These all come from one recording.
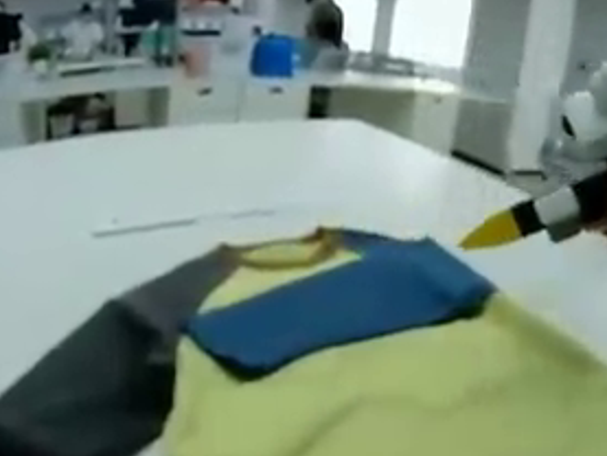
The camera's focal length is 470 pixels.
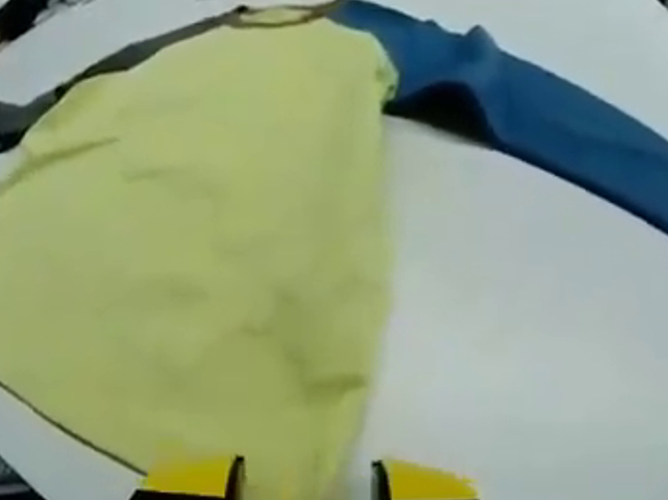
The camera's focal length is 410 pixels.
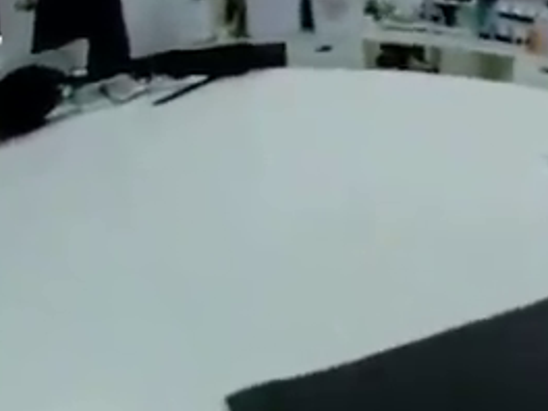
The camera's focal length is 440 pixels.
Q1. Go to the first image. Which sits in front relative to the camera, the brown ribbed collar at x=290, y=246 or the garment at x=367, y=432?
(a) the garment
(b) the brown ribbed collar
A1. a

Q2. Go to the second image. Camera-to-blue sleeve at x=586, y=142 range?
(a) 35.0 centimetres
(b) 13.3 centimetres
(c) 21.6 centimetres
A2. c

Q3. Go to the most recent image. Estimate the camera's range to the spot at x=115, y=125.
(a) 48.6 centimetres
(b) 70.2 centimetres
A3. b

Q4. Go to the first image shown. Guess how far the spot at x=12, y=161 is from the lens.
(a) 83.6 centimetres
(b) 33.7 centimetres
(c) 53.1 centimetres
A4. a

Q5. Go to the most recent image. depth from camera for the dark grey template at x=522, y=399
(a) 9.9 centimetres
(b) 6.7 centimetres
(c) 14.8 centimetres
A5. c

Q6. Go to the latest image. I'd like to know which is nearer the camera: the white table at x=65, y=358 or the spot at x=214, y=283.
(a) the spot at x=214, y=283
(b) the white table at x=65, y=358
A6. b

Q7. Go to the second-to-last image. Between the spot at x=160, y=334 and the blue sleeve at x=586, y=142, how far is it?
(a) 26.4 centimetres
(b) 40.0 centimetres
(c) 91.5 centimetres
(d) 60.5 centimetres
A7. a

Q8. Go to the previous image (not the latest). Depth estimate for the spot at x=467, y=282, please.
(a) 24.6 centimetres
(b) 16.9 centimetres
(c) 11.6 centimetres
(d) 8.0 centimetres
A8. b

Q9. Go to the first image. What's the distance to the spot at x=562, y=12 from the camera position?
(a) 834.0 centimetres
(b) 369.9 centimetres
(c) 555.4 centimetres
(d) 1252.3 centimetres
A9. b

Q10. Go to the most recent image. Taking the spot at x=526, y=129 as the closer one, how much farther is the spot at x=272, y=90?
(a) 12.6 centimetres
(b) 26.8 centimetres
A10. b

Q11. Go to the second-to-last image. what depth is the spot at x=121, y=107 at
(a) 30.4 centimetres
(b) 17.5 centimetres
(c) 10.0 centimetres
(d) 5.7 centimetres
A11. a

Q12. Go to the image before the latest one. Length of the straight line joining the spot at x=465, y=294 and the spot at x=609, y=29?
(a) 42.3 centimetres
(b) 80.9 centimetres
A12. a

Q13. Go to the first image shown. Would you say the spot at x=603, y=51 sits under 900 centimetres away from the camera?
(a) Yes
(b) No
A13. a

